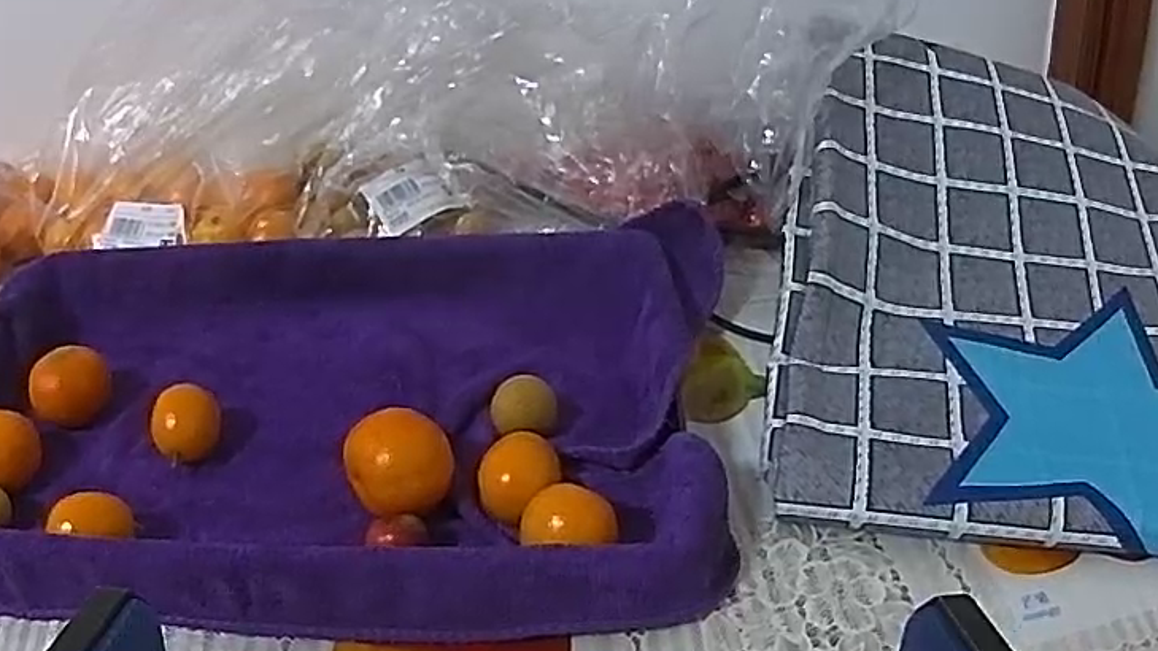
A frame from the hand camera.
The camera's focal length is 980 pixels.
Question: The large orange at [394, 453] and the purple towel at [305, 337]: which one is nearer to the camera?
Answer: The large orange.

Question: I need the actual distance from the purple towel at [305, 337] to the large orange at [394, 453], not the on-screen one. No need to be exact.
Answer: 14 cm.

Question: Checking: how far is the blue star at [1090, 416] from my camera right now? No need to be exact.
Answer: 37 cm.

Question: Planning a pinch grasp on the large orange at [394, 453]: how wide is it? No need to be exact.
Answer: 4 cm.

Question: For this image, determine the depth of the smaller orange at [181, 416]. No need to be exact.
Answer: 40 cm.

